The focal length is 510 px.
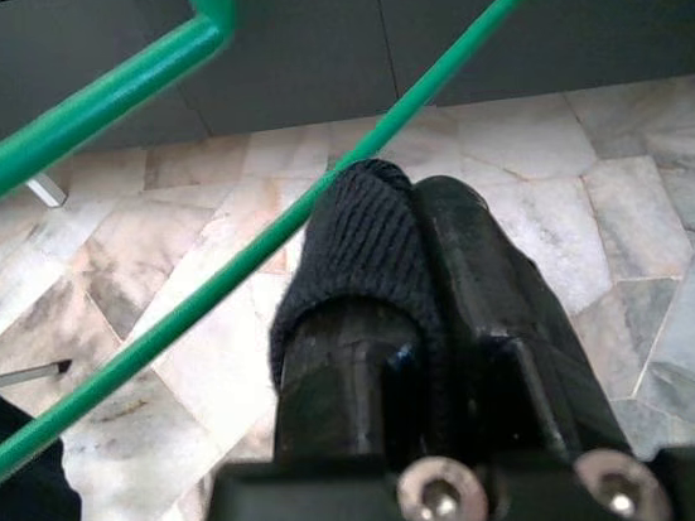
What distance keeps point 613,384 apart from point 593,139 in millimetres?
519

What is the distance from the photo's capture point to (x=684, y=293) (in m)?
0.769

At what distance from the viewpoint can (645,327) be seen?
75.3 centimetres

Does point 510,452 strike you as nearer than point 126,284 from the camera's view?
Yes

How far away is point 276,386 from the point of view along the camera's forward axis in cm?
7.3

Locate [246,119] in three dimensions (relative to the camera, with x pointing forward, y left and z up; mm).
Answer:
(919, 184, 257)

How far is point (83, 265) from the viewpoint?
116.9 centimetres

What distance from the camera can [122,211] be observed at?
1259mm

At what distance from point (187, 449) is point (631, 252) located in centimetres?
79.2

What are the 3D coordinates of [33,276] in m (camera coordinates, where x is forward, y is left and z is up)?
(1.188, 0.728, -0.037)

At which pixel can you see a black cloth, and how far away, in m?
(360, 251), 0.067 m

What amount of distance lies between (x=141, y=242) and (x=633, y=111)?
43.19 inches

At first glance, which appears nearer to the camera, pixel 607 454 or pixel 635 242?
pixel 607 454

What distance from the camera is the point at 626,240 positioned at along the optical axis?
2.778ft

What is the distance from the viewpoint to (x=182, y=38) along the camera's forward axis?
70 millimetres

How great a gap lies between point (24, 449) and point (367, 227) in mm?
90

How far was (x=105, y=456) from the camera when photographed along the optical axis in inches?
33.80

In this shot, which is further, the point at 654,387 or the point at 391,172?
the point at 654,387
